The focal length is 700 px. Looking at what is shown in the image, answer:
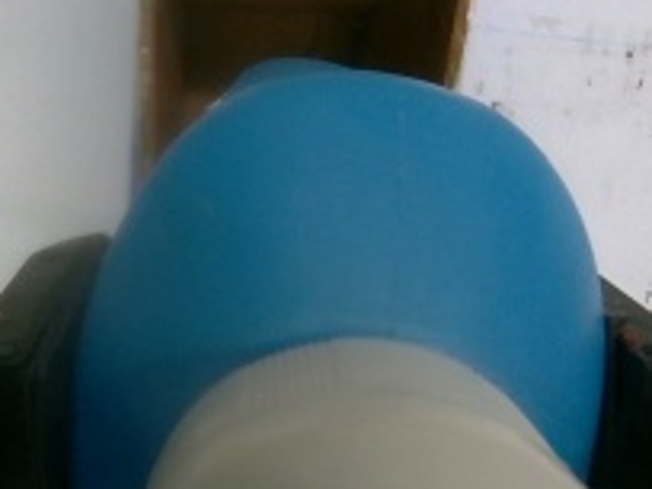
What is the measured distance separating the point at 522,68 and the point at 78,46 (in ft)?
0.791

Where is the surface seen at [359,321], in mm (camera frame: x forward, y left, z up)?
(69, -3, -7)

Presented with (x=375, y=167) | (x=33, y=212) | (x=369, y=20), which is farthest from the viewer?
(x=33, y=212)

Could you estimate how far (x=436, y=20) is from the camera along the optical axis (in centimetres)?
23.9

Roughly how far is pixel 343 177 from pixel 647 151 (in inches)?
14.98

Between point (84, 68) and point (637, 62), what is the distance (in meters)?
0.300

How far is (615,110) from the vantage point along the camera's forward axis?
1.324 ft

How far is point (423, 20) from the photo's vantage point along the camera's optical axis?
25.3 cm

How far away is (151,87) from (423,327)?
0.546 ft

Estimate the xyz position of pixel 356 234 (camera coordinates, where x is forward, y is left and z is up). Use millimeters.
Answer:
(72, -3, 1)

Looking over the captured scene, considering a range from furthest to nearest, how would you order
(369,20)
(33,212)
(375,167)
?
(33,212), (369,20), (375,167)

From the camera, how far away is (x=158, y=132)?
236 mm

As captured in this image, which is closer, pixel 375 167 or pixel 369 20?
pixel 375 167

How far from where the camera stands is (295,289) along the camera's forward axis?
6.9 cm

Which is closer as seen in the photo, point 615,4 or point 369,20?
point 369,20

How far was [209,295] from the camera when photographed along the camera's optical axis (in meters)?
0.070

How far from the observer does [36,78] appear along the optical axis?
0.363 metres

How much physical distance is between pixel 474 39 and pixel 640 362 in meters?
0.333

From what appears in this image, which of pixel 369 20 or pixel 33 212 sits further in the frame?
pixel 33 212

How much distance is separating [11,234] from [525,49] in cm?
30.4

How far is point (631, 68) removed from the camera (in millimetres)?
400

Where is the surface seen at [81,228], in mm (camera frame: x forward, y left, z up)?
(383, 140, 9)

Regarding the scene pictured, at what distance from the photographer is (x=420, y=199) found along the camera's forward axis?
7.6 cm
